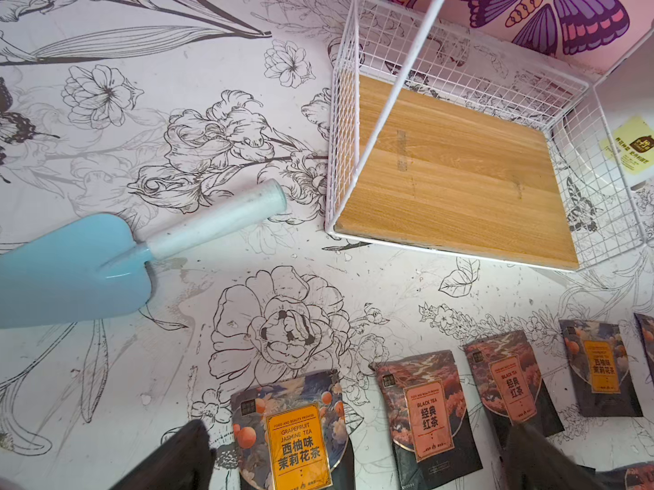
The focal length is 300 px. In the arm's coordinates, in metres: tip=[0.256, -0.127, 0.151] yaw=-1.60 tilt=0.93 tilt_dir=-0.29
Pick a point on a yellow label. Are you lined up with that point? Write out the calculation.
Yellow label: at (299, 457)
Where the gripper would land if lowered straight down: (297, 424)
Error right in the picture ~ 0.004 m
Error up in the picture ~ -0.018 m
Picture right, in the arm's axes = (cos(yaw), sin(yaw)) = (cos(-1.60), sin(-1.60)) = (-0.029, -1.000)
Picture up, in the arm's axes = (-sin(yaw), cos(yaw)) = (1.000, -0.029)
Move = error right * picture right + error up * picture up = 0.004 * (-0.029, -1.000) + (-0.018) * (1.000, -0.029) = (-0.018, -0.003) m
New position = tip + move = (0.256, -0.127) + (-0.018, -0.003) = (0.238, -0.130) m
Length of the move = sqrt((-0.018)**2 + (-0.003)**2) = 0.018 m
Lined up (within 0.02 m)? 0.018 < 0.02, so yes
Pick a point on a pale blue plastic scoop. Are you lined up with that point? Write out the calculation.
Pale blue plastic scoop: at (76, 276)
Where the gripper would land if lowered straight down: (297, 424)
Error right in the picture ~ -0.152 m
Error up in the picture ~ 0.085 m
Picture right, in the arm's axes = (cos(yaw), sin(yaw)) = (cos(-1.60), sin(-1.60)) = (-0.029, -1.000)
Picture up, in the arm's axes = (-sin(yaw), cos(yaw)) = (1.000, -0.029)
Move = error right * picture right + error up * picture up = -0.152 * (-0.029, -1.000) + 0.085 * (1.000, -0.029) = (0.089, 0.150) m
New position = tip + move = (0.256, -0.127) + (0.089, 0.150) = (0.345, 0.023) m
Length of the move = sqrt(0.089**2 + 0.150**2) = 0.174 m
Lined up (within 0.02 m)? 0.174 >= 0.02, so no
